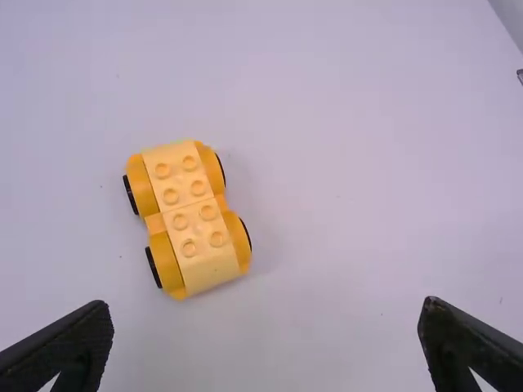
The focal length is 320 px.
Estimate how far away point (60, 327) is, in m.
0.075
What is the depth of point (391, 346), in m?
0.228
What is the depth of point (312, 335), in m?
0.217
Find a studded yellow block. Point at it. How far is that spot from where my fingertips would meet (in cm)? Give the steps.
Where the fingertips would meet: at (264, 317), depth ≈ 9.5 cm
Studded yellow block: at (198, 249), depth ≈ 17.6 cm
Ahead = object depth - fingertip depth = 17.6 - 9.5 = 8.1 cm
Right of the fingertips ≈ -3.6 cm
Down from the fingertips ≈ -0.8 cm
Distance = sqrt(ahead^2 + right^2 + down^2) = sqrt(8.1^2 + (-3.6)^2 + (-0.8)^2) = 8.9 cm
